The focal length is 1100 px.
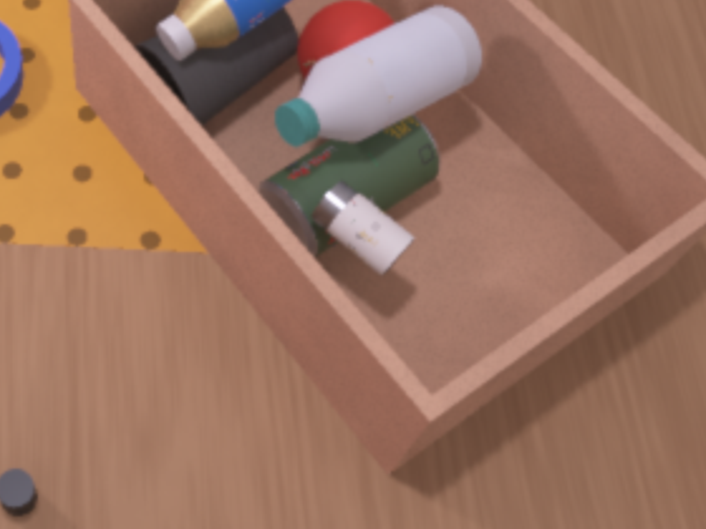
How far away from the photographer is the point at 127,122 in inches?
31.57

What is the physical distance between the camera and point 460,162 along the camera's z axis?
0.884 metres

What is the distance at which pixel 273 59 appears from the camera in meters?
0.838

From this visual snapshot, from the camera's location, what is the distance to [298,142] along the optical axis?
736mm

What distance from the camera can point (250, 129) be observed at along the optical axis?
2.840 ft

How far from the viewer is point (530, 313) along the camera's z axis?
838mm

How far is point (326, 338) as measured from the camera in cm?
72.2

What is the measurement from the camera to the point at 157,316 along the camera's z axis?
78.9 cm

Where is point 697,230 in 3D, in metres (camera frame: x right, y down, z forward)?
(0.207, -0.023, 0.758)

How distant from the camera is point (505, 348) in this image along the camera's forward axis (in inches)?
27.27
